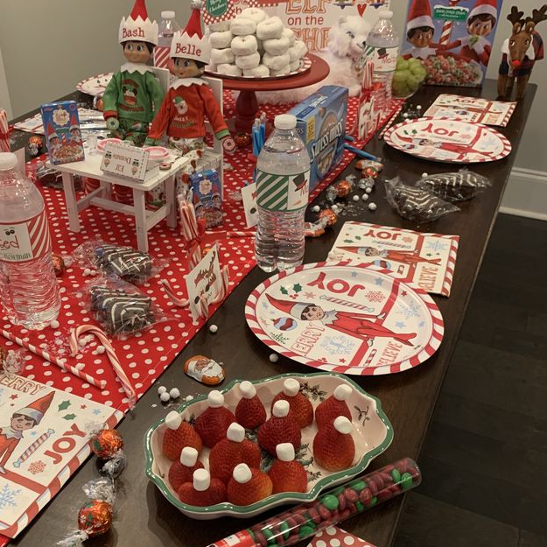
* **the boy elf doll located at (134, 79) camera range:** 1.299 meters.
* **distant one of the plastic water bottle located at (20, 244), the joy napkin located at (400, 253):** The joy napkin.
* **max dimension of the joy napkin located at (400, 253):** 0.153 meters.
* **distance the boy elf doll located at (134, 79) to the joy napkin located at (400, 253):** 0.439 meters.
